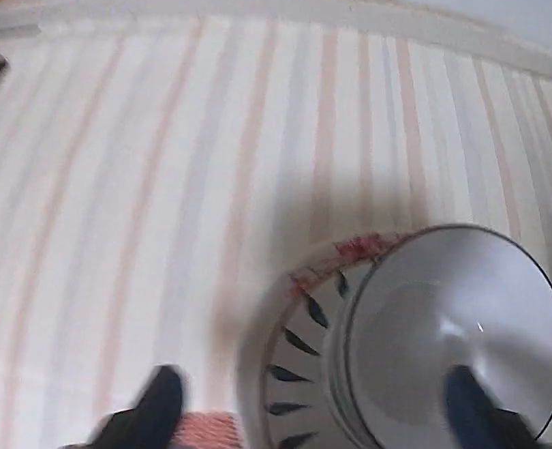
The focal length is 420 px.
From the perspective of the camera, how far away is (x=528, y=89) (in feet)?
1.553

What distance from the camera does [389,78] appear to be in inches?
17.54

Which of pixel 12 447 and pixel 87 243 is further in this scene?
pixel 87 243

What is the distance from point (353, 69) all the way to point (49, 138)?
1.102 feet

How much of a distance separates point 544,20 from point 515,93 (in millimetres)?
115

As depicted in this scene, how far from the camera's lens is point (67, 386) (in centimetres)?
27.4

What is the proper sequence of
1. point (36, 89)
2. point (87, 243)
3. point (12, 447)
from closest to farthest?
point (12, 447)
point (87, 243)
point (36, 89)

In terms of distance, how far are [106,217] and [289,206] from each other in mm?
159

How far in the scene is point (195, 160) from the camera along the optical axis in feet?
1.227

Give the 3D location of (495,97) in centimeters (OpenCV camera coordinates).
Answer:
(26.8, -16.3, 45.4)

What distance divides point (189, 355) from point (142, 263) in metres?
0.084

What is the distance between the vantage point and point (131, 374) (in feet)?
0.930

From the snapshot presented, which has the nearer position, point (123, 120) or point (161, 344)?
point (161, 344)

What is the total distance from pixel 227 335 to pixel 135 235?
0.373 ft

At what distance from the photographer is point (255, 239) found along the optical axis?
34.0 centimetres

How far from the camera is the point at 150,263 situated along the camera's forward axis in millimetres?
325

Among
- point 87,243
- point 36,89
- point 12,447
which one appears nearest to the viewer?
point 12,447

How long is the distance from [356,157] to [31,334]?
0.328 metres

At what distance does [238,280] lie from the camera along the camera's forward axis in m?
0.323

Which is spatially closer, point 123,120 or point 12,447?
point 12,447

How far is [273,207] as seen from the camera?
35.6 cm

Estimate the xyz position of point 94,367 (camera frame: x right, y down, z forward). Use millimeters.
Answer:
(-140, 105, 283)

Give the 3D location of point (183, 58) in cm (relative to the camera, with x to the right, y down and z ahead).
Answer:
(-10.6, -18.6, 43.7)
